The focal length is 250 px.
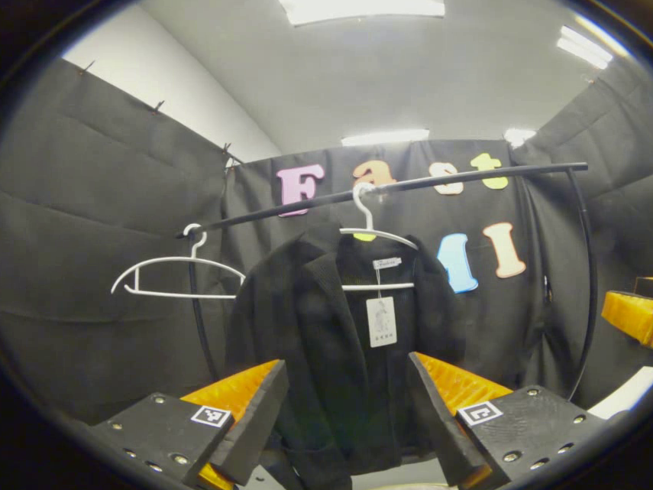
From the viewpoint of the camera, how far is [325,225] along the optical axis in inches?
15.36

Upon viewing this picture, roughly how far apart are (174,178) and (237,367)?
1.223 meters

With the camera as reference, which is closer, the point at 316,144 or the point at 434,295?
the point at 434,295

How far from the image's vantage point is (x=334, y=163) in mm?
1487

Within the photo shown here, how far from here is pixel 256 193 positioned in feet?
4.846

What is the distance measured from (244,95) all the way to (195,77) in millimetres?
774

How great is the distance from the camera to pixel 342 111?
2.521 m

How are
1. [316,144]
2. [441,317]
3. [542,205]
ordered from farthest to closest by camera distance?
[316,144] → [542,205] → [441,317]

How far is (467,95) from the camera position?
195.9 centimetres

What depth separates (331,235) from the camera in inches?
14.60

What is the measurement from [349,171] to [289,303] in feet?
4.226

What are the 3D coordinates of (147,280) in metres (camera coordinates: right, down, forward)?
(-0.776, 0.178, 0.841)

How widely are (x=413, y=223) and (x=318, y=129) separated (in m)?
2.309

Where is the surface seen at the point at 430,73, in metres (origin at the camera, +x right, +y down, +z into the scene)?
(1.044, -2.026, 1.758)

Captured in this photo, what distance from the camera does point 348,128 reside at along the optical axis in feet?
9.309

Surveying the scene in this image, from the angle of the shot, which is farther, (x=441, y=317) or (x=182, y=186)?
(x=182, y=186)

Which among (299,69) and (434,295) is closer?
(434,295)

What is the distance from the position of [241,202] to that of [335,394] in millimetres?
1405

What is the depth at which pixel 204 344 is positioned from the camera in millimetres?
603

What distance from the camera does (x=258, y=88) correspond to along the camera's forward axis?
203.7cm

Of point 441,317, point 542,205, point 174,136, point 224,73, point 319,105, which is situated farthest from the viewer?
point 319,105

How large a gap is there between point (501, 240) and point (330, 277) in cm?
119.6

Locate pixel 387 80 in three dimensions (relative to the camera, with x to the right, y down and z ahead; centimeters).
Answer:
(61.4, -197.0, 197.2)
